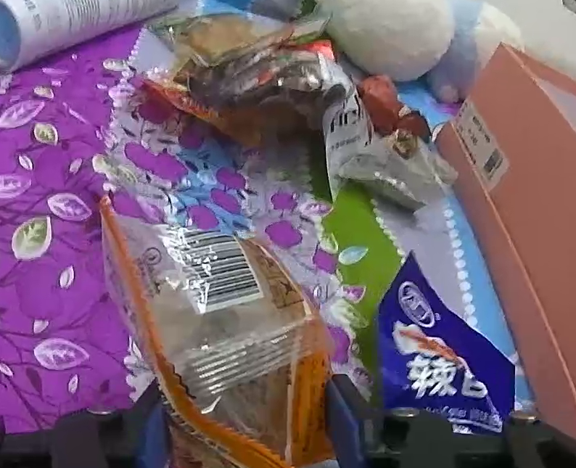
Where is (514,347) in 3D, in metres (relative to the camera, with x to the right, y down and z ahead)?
(0.147, 0.072, 0.324)

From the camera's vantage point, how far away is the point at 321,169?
0.382 m

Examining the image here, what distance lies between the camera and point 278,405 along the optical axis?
0.445 ft

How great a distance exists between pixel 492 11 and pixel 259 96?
13.17 inches

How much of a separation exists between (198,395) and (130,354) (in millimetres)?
104

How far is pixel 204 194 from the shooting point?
0.315 m

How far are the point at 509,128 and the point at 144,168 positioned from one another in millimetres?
258

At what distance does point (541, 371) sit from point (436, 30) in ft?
1.090

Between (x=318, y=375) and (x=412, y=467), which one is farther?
(x=318, y=375)

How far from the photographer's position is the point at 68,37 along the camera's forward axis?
0.350 metres

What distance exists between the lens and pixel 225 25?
0.440m

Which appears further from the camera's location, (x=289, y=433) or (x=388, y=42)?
(x=388, y=42)

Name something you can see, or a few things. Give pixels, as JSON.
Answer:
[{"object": "orange-edged clear packet", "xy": [220, 327]}]

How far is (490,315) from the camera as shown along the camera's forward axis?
337 mm

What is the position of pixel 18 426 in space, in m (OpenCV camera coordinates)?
(-0.100, 0.071, 0.176)

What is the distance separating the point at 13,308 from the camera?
0.707 feet

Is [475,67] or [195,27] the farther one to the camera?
[475,67]

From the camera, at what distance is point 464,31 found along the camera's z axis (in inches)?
19.70
